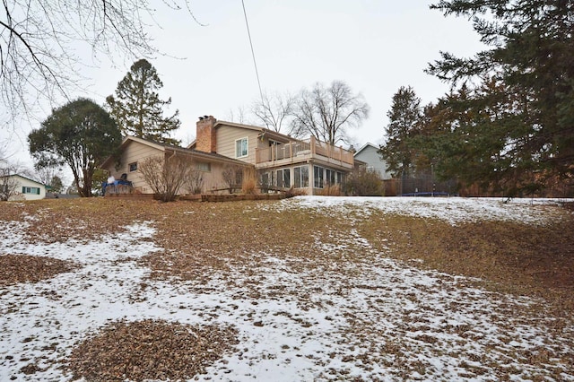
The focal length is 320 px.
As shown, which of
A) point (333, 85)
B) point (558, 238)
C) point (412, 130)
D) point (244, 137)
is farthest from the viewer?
point (333, 85)

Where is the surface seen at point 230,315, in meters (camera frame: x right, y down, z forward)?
(-0.61, 1.34, 3.44)

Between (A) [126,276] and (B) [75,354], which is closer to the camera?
(B) [75,354]

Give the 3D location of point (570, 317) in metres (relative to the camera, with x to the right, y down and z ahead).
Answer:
(3.29, 1.47, 3.71)

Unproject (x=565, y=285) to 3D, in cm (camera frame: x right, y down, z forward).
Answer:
(435, 148, 500)

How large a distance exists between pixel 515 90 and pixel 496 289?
161 inches

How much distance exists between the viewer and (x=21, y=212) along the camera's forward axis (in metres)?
8.36

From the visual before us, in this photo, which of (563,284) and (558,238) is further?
(558,238)

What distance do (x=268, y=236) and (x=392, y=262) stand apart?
2796mm

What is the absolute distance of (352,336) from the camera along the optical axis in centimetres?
305

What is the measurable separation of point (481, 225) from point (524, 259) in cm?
250

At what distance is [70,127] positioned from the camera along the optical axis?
17469mm

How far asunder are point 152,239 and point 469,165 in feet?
20.9

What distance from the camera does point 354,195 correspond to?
1716cm

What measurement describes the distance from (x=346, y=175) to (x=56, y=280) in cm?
1747

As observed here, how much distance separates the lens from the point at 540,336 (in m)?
3.16

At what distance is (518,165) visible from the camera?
557 cm

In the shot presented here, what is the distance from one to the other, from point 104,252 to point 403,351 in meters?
5.17

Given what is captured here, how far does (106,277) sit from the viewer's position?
4477mm

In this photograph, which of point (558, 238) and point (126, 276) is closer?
point (126, 276)

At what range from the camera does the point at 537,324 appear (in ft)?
11.5

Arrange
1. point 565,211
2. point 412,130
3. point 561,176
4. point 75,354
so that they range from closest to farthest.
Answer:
point 75,354 → point 561,176 → point 565,211 → point 412,130

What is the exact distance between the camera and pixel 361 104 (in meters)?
35.0
